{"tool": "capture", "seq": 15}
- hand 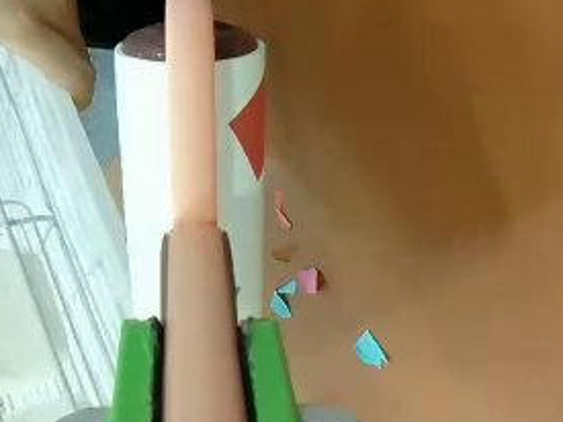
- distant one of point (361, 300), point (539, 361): point (361, 300)
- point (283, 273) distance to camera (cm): 67.0
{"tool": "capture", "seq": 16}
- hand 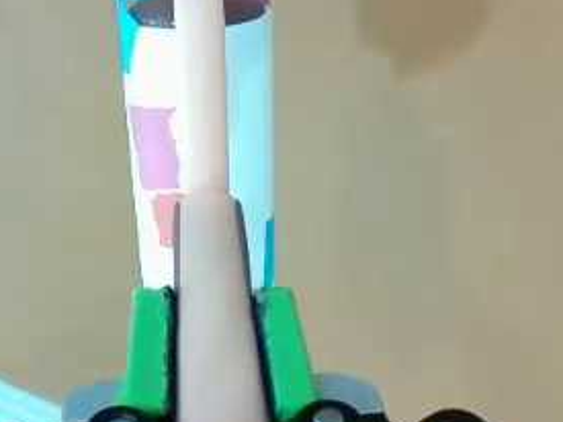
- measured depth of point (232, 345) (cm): 13.8
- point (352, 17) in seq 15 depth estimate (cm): 51.0
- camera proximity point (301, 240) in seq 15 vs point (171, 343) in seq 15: point (171, 343) in seq 15
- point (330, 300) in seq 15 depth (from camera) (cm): 62.9
